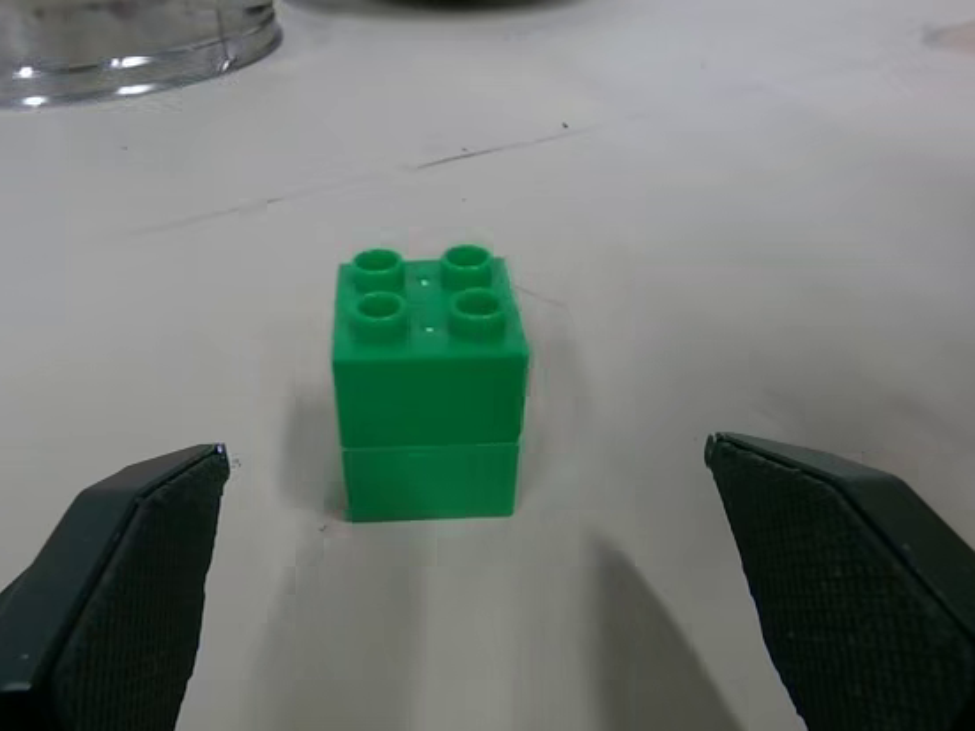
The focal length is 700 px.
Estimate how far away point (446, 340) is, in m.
0.110
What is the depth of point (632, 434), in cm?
15.1
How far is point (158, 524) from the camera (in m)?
0.076
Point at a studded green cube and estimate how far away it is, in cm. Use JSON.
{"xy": [427, 383], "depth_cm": 11.0}
